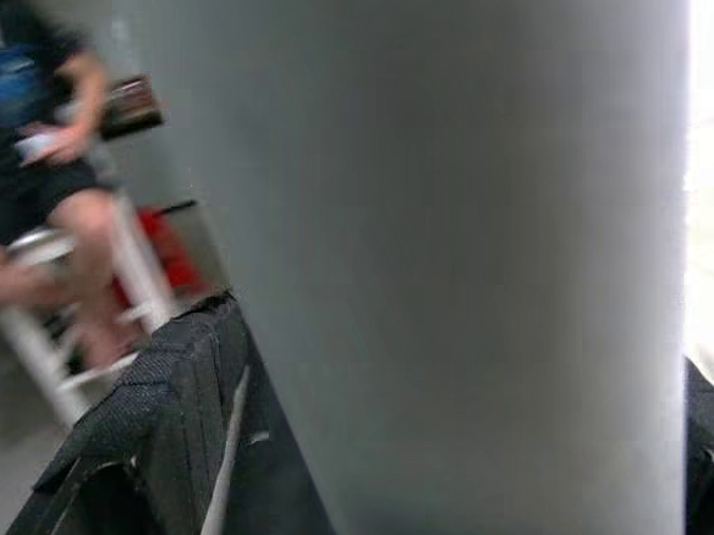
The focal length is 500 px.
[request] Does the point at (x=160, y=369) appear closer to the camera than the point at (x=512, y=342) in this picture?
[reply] no
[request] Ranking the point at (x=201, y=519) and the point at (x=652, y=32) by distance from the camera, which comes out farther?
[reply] point at (x=201, y=519)
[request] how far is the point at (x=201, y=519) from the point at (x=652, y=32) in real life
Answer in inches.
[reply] 3.2
